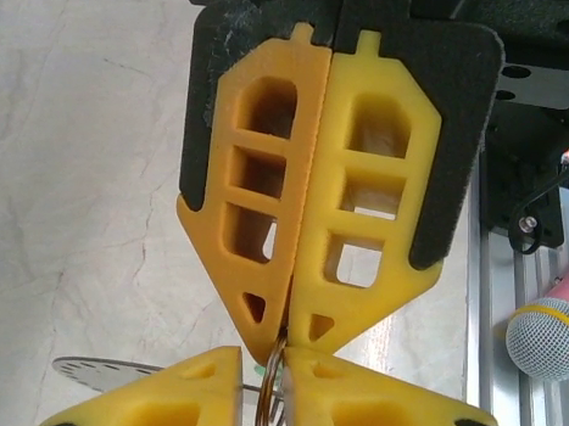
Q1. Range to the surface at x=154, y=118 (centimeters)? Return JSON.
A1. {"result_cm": 37.6}

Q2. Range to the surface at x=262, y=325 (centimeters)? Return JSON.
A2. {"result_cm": 9.2}

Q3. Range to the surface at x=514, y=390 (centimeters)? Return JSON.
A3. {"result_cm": 34.2}

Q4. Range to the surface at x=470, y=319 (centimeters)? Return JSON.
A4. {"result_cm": 36.0}

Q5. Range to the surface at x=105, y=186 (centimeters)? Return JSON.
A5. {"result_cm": 33.8}

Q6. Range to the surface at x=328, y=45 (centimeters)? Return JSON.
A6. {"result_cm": 7.9}

